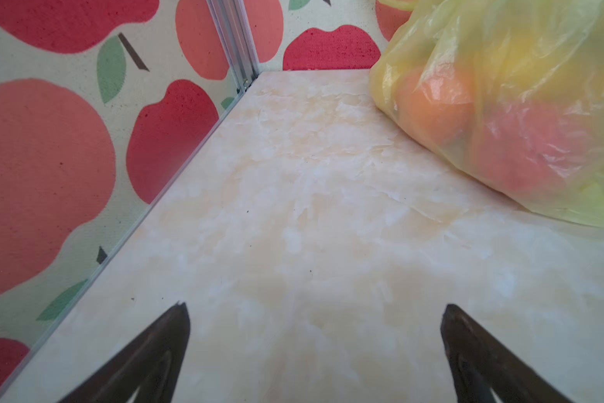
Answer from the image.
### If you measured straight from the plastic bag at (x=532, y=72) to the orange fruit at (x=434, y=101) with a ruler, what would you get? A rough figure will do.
0.06 m

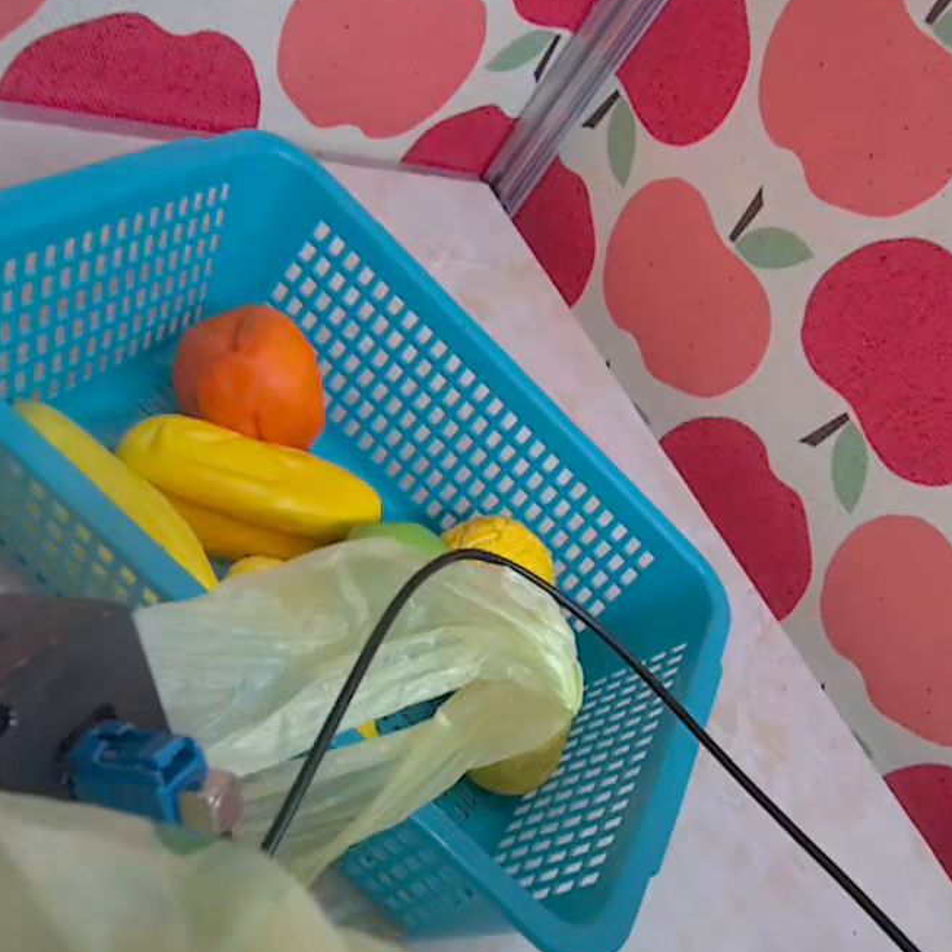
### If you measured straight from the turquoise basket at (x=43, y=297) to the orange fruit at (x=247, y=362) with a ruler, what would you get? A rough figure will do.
0.09 m

